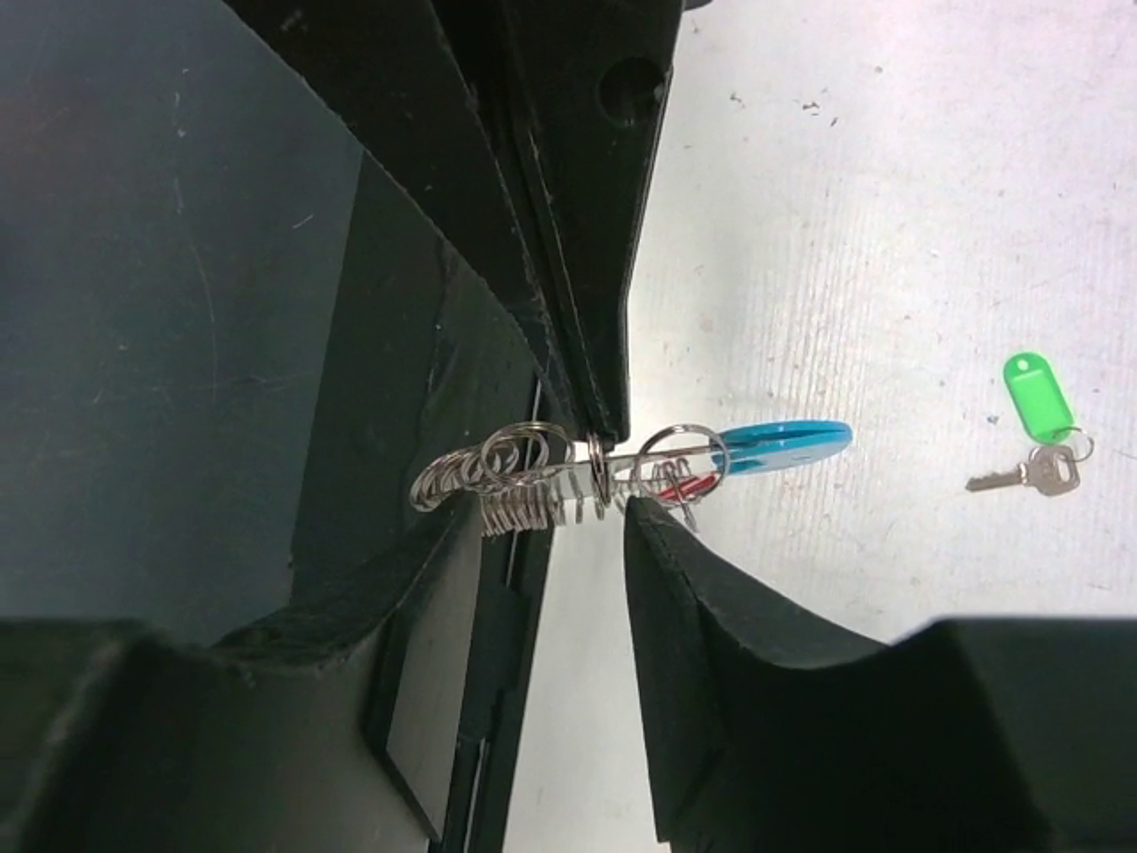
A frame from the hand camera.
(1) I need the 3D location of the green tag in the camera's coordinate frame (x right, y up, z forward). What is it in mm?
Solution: 250, 3, 357
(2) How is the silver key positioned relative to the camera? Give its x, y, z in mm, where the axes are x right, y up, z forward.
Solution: 250, -24, 355
